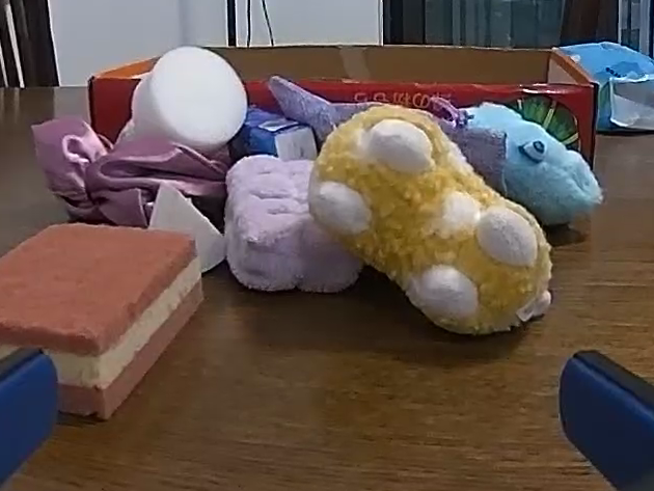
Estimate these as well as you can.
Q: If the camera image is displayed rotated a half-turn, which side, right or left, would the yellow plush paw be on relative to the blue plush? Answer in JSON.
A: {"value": "right"}
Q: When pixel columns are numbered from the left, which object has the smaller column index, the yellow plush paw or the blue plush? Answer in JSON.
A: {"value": "the yellow plush paw"}
